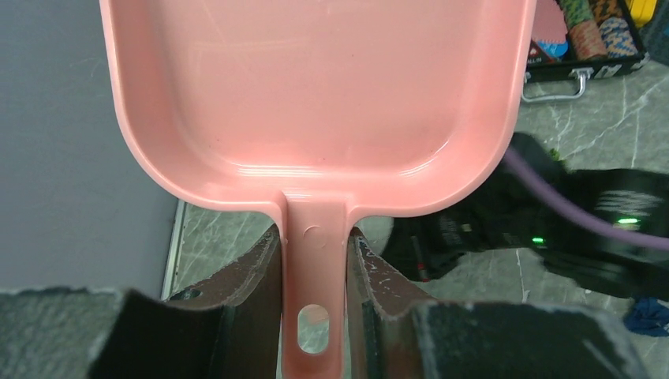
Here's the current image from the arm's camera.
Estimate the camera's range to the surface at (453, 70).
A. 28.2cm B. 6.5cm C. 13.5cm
C. 13.5cm

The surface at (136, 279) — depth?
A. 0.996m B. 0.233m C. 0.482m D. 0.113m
C. 0.482m

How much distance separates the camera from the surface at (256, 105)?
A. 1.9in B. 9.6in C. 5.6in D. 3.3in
C. 5.6in

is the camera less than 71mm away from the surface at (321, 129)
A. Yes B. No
B. No

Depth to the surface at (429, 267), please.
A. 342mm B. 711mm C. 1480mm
A. 342mm

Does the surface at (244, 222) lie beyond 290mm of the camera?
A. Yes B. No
A. Yes

